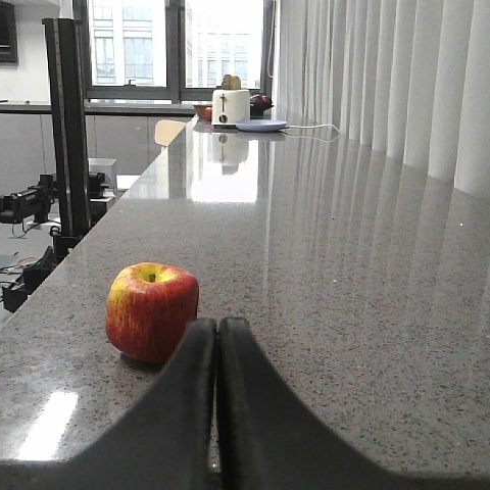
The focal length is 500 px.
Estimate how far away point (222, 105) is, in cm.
220.6
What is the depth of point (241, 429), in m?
0.079
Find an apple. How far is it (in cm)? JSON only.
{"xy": [150, 311], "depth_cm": 35.3}
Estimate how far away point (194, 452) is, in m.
0.071
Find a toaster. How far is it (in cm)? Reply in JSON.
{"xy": [230, 105], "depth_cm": 219.6}
